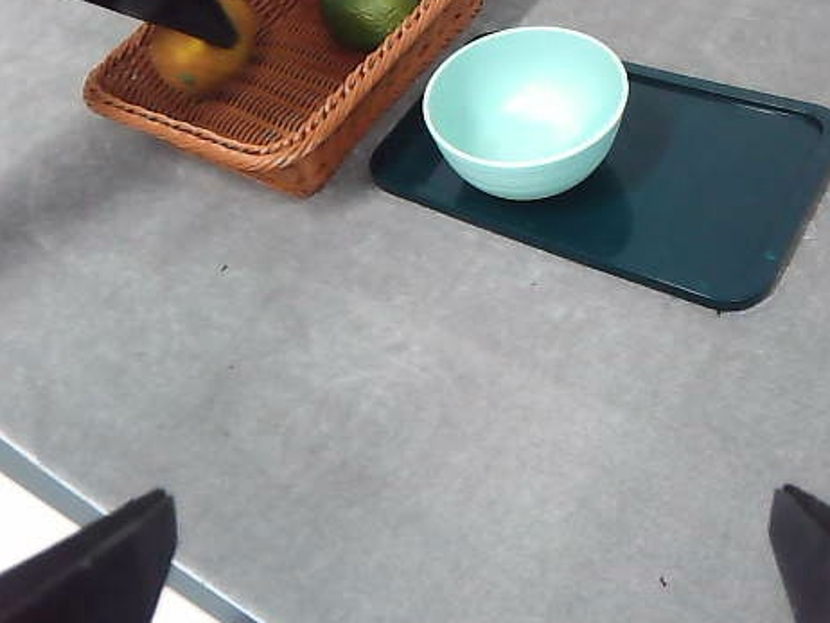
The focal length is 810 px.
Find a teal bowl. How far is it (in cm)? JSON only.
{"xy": [523, 106], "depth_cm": 52.1}
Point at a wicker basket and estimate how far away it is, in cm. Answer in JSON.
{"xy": [347, 87], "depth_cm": 49.7}
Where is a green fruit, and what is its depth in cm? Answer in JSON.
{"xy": [369, 2], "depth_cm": 55.2}
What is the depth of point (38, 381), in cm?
48.1
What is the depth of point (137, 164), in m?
0.581
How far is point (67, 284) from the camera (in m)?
0.524
